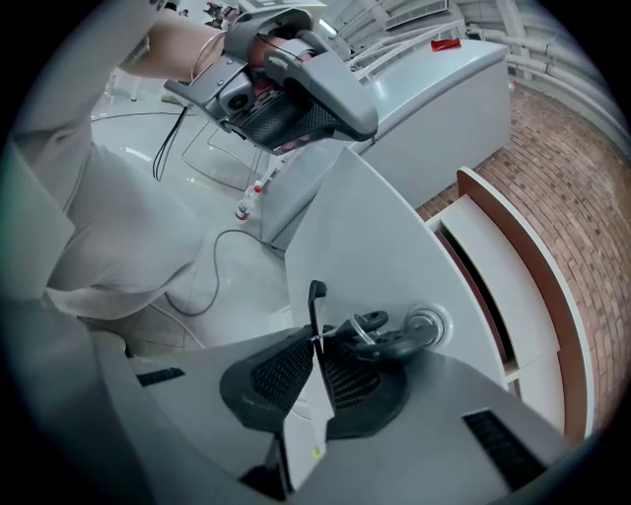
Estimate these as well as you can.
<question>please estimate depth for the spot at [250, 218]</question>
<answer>The camera sees the spot at [250, 218] at a depth of 81.7cm.</answer>
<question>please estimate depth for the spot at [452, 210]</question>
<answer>The camera sees the spot at [452, 210] at a depth of 23.4cm.</answer>
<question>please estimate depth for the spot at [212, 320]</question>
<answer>The camera sees the spot at [212, 320] at a depth of 43.1cm.</answer>
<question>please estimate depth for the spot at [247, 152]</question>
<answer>The camera sees the spot at [247, 152] at a depth of 120.6cm.</answer>
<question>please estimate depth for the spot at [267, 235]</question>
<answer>The camera sees the spot at [267, 235] at a depth of 72.8cm.</answer>
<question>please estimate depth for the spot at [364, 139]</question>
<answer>The camera sees the spot at [364, 139] at a depth of 11.0cm.</answer>
